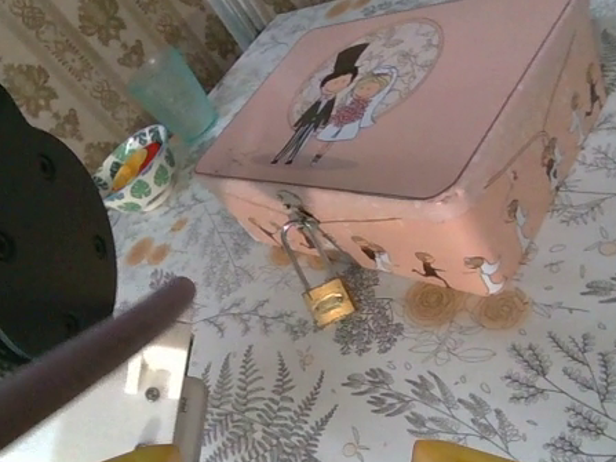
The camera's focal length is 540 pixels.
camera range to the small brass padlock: 354 millimetres.
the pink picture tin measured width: 266 millimetres.
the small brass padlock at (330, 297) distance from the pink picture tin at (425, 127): 122 millimetres.
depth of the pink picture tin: 299 millimetres.
